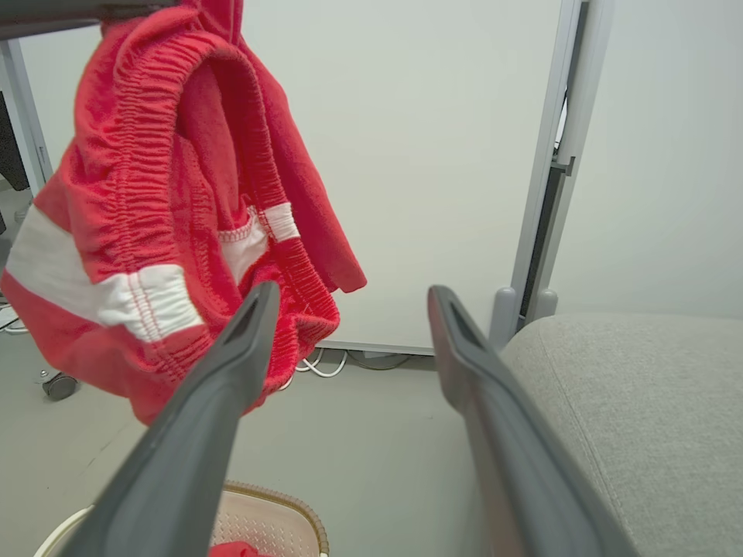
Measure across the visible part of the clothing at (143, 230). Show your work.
True size ≈ 13.7 cm
Edge pixels: (4, 292), (309, 158)
Size in the image = √((309 - 4)² + (292 - 158)²) = 333 px
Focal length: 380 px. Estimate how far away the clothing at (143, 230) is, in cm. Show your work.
Distance from the camera = focal length · true size / size in the image = 380 · 13.7 / 333 = 15.6 cm
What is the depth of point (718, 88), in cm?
56.1
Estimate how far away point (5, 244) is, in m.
1.666
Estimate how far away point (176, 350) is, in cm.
11.2
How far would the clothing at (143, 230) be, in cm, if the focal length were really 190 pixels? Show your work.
Distance from the camera = focal length · true size / size in the image = 190 · 13.7 / 333 = 7.8 cm
